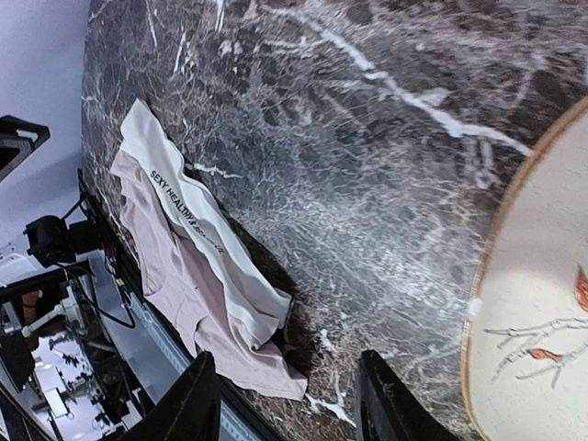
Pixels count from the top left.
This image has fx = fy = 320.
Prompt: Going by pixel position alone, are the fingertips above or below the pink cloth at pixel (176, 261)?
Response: Below

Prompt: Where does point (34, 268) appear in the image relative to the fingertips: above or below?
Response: Above

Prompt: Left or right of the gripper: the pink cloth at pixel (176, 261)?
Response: Left

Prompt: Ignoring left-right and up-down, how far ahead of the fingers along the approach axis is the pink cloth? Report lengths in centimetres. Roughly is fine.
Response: 18 cm

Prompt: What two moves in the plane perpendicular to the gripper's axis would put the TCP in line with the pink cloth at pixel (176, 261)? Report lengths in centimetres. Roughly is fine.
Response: 11 cm left; 7 cm down

